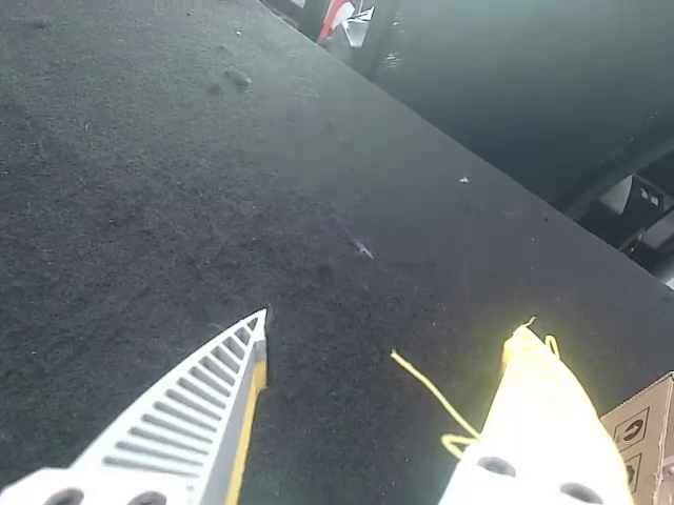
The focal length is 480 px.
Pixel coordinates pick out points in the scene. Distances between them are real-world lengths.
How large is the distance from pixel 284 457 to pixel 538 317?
19.8 cm

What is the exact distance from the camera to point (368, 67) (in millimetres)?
698

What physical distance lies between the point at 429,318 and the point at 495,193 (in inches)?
6.81

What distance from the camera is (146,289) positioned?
227 mm

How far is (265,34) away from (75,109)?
0.22m

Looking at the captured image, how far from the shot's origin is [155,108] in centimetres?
32.1

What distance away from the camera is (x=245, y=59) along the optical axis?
1.343ft

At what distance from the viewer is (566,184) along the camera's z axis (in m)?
0.63

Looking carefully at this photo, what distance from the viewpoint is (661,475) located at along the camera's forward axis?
18.3 cm

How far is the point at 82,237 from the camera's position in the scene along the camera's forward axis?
0.23 meters

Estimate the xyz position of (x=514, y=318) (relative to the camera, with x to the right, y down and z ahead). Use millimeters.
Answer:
(121, 45, 303)

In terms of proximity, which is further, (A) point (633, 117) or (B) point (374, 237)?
(A) point (633, 117)

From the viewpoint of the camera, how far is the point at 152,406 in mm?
95

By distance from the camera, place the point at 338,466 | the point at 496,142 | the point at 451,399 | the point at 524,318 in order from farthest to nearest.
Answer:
the point at 496,142 > the point at 524,318 > the point at 451,399 > the point at 338,466

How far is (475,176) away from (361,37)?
1.488 feet

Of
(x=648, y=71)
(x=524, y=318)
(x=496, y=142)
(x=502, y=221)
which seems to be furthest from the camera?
(x=496, y=142)

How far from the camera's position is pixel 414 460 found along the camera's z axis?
215 mm

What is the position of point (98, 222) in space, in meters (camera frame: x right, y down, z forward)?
(-0.114, -0.012, 0.244)

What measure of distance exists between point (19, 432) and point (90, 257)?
84 millimetres

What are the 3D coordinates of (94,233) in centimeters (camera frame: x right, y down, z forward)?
(-11.4, -0.7, 23.8)

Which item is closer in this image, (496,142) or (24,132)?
(24,132)

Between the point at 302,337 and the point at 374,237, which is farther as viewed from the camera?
the point at 374,237

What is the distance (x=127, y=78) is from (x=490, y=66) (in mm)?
448
